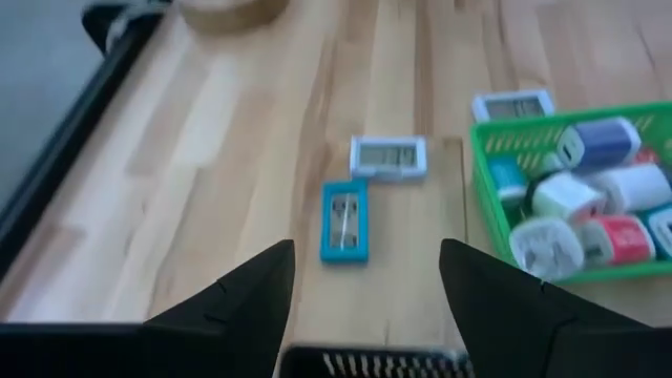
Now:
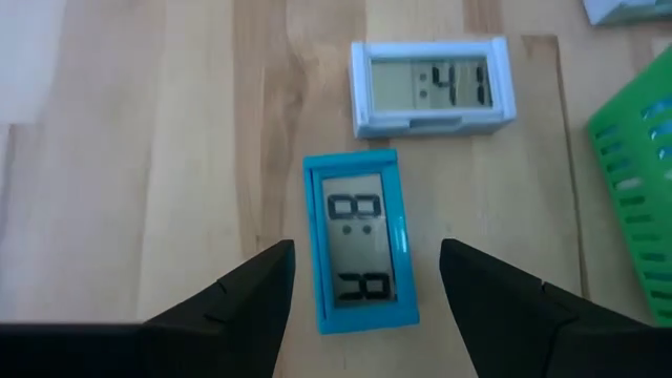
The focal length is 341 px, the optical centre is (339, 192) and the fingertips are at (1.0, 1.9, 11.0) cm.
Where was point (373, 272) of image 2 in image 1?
[349, 234]
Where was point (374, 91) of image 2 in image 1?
[359, 157]
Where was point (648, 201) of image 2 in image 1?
[497, 216]
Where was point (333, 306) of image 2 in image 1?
[328, 246]
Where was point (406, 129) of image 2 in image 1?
[374, 175]
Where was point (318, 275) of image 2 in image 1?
[323, 233]
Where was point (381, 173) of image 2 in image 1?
[358, 192]
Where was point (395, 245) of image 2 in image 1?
[360, 223]
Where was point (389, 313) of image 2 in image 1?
[354, 253]
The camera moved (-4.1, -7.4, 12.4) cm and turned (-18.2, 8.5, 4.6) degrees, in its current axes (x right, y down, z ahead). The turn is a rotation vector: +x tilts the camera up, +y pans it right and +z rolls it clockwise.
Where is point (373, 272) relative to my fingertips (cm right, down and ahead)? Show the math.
Match in image 1: (349, 234)
Lens distortion: small
With the camera's turn undone = (349, 234) rotated by (18.2, -8.5, -4.6) degrees = (297, 126)
Disparity in y = 126 - 272 = -146 px
Pixels from centre = 126 - 192 = -66 px
Depth = (focal length * move down - pixels from centre * move ahead) / disparity = (341 * (-7.4) - (-66) * 12.4) / (-146) = (-2523.4 - (-818.4)) / (-146) = -1705 / (-146) = 11.7 cm
Right of the camera = (x - centre x) * depth / focal length = (373 - 339) * 11.7 / 341 = 1.2 cm
Down from the camera = (y - centre y) * depth / focal length = (272 - 192) * 11.7 / 341 = 2.7 cm
Offset = (right, down, depth) - fingertips = (1.2, 2.7, 11.7) - (1.0, 1.9, 11.0) = (0.2, 0.8, 0.7) cm
Would closing now pinch that exact spot? maybe
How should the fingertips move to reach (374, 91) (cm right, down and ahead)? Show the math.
Match in image 1: (359, 157)
Lens distortion: small
With the camera's turn undone = (359, 157) rotated by (18.2, -8.5, -4.6) degrees = (300, 40)
Disparity in x = 300 - 374 = -74 px
Pixels from centre = 300 - 339 = -39 px
Depth = (focal length * move right - pixels from centre * move ahead) / disparity = (341 * (-4.1) - (-39) * 12.4) / (-74) = (-1398.1 - (-483.6)) / (-74) = -914.5 / (-74) = 12.4 cm
Right of the camera = (x - centre x) * depth / focal length = (374 - 339) * 12.4 / 341 = 1.3 cm
Down from the camera = (y - centre y) * depth / focal length = (91 - 192) * 12.4 / 341 = -3.7 cm
Offset = (right, down, depth) - fingertips = (1.3, -3.7, 12.4) - (1.0, 1.9, 11.0) = (0.3, -5.6, 1.4) cm
Would closing now pinch that exact spot? no
